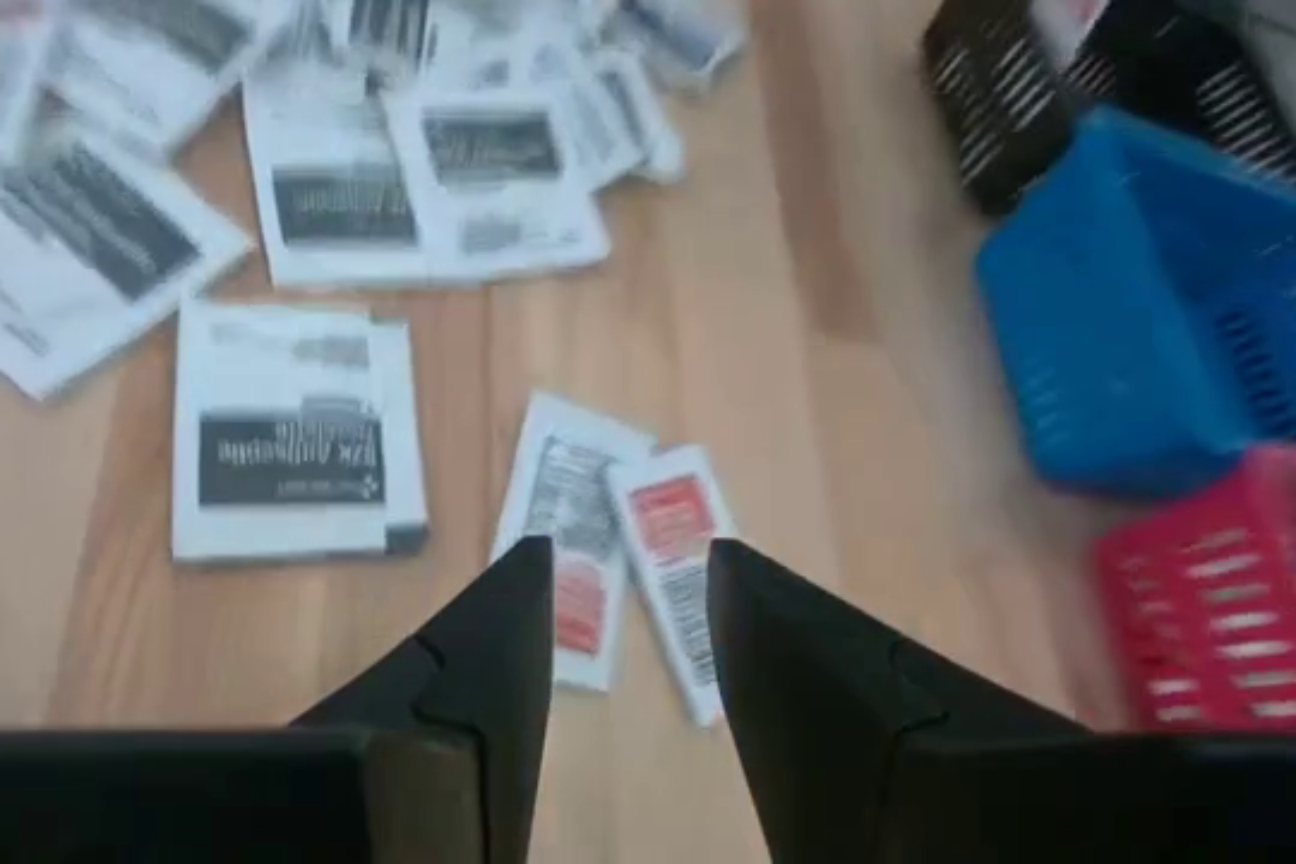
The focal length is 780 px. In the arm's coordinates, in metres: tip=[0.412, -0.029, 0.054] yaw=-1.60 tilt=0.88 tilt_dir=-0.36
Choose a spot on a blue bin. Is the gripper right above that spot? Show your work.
Blue bin: at (1150, 265)
Spot straight below the gripper: (493, 650)
Offset right in the image: about 0.168 m
Offset up in the image: about 0.107 m
Image right, in the arm's axes = (cos(yaw), sin(yaw)) = (cos(-1.60), sin(-1.60)) = (-0.029, -1.000)
Image up, in the arm's axes = (-sin(yaw), cos(yaw)) = (1.000, -0.029)
Move = offset right * image right + offset up * image up = 0.168 * (-0.029, -1.000) + 0.107 * (1.000, -0.029) = (0.102, -0.171) m
New position = tip + move = (0.412, -0.029) + (0.102, -0.171) = (0.514, -0.200) m
Length of the move = sqrt(0.102^2 + (-0.171)^2) = 0.199 m
Lined up (within 0.02 m)? 0.199 >= 0.02, so no
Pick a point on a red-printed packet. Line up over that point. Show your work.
Red-printed packet: at (666, 493)
Spot straight below the gripper: (493, 650)
Offset right in the image: about 0.043 m
Offset up in the image: about 0.041 m
Image right, in the arm's axes = (cos(yaw), sin(yaw)) = (cos(-1.60), sin(-1.60)) = (-0.029, -1.000)
Image up, in the arm's axes = (-sin(yaw), cos(yaw)) = (1.000, -0.029)
Move = offset right * image right + offset up * image up = 0.043 * (-0.029, -1.000) + 0.041 * (1.000, -0.029) = (0.040, -0.044) m
New position = tip + move = (0.412, -0.029) + (0.040, -0.044) = (0.452, -0.073) m
Length of the move = sqrt(0.040^2 + (-0.044)^2) = 0.059 m
Lined up already (within 0.02 m)? 0.059 >= 0.02, so no
